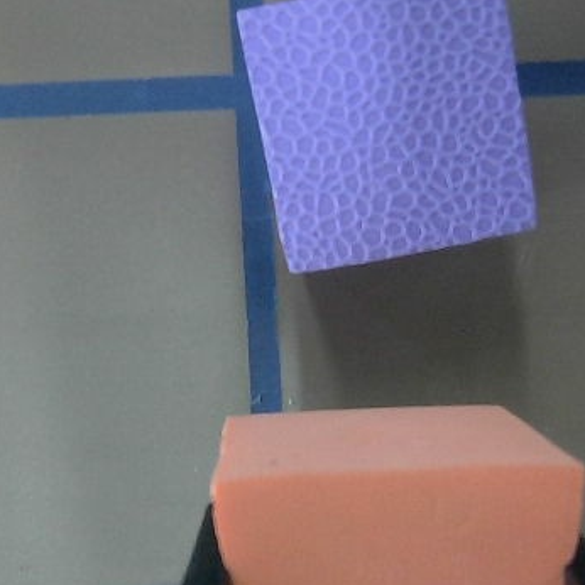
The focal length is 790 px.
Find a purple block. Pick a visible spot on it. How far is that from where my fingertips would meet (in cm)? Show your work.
Where the fingertips would meet: at (387, 539), depth ≈ 15.9 cm
Purple block: at (386, 87), depth ≈ 17.4 cm
Ahead = object depth - fingertip depth = 17.4 - 15.9 = 1.5 cm
Right of the fingertips ≈ 0.1 cm
Down from the fingertips ≈ -9.6 cm
Straight-line distance = sqrt(ahead^2 + right^2 + down^2) = sqrt(1.5^2 + 0.1^2 + (-9.6)^2) = 9.7 cm
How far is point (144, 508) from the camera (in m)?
0.262
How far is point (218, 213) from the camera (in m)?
0.244
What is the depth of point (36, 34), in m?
0.235
